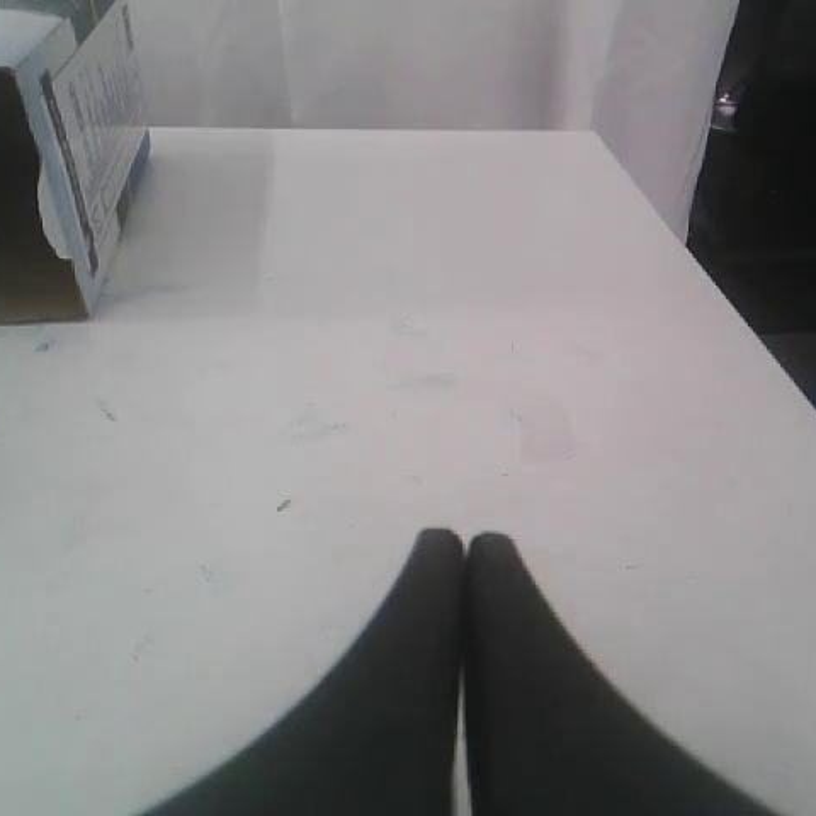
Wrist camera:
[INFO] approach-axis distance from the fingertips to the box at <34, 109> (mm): 304
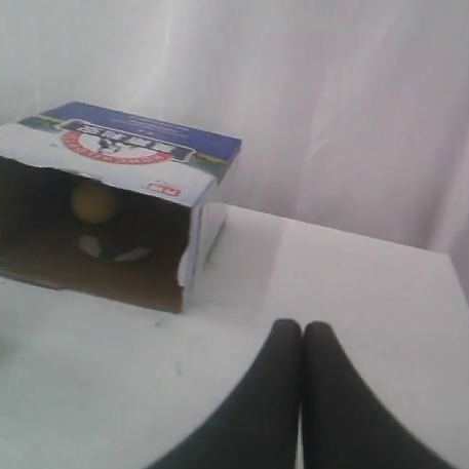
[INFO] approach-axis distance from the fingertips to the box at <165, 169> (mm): 413
